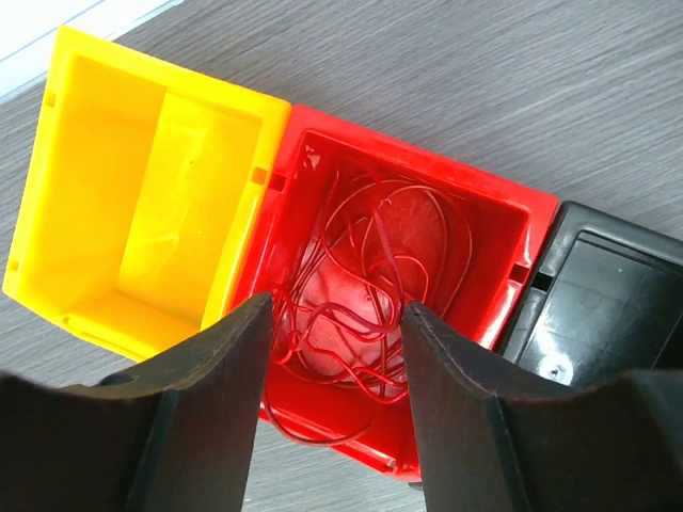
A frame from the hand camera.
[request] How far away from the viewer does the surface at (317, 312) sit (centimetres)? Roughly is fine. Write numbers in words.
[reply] twenty-seven centimetres
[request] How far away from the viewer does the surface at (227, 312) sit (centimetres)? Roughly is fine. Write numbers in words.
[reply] twenty centimetres
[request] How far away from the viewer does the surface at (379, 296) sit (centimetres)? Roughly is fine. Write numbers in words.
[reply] twenty-six centimetres
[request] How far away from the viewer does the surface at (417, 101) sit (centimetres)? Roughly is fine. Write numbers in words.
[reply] twenty-five centimetres
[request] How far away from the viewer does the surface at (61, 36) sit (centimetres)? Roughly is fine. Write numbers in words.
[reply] nineteen centimetres
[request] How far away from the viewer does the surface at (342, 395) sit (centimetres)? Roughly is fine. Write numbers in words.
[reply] twenty-seven centimetres
